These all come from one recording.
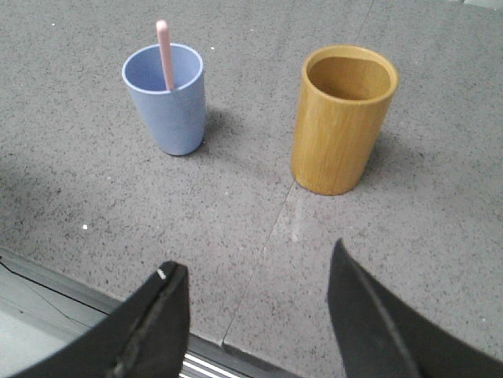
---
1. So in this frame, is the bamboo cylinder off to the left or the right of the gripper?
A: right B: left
A
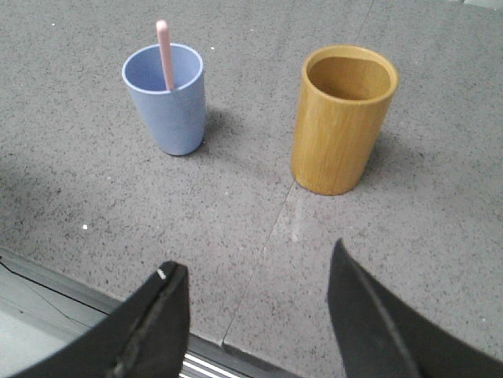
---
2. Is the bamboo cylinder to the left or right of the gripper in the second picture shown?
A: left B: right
B
